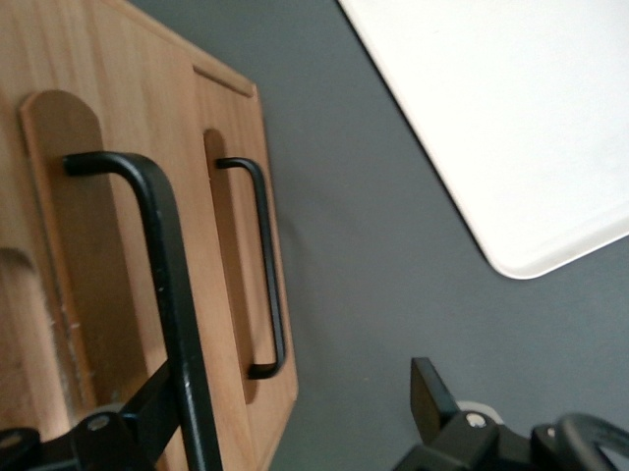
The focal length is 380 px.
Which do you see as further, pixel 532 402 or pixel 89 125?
pixel 532 402

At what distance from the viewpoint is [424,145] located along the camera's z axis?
36.8cm

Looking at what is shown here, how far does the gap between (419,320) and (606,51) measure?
0.298 metres

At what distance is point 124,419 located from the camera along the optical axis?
10.4cm

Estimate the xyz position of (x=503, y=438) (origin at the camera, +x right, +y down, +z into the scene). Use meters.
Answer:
(0.046, 0.050, 0.093)

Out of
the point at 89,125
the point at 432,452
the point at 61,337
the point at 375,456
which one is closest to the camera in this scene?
the point at 432,452

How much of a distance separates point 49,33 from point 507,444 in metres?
0.196

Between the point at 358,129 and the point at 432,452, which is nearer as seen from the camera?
the point at 432,452

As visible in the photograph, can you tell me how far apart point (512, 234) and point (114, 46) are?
0.353 meters

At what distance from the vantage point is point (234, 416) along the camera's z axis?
248mm

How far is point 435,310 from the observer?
397 millimetres

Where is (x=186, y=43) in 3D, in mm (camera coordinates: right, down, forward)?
(-84, -123, 239)

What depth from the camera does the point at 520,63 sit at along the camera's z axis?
339mm

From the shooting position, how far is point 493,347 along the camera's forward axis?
392 mm

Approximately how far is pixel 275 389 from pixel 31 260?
28.2 cm

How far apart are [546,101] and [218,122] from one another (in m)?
0.291

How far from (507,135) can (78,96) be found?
342 mm

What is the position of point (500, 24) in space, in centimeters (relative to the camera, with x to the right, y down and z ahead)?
(16.3, -19.1, 33.6)

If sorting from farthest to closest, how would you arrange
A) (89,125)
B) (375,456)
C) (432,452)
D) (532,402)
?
(375,456)
(532,402)
(89,125)
(432,452)

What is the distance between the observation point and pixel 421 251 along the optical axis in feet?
1.273

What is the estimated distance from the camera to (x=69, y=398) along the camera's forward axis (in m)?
0.125

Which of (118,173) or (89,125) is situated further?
(89,125)

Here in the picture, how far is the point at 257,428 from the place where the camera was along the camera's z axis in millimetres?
308
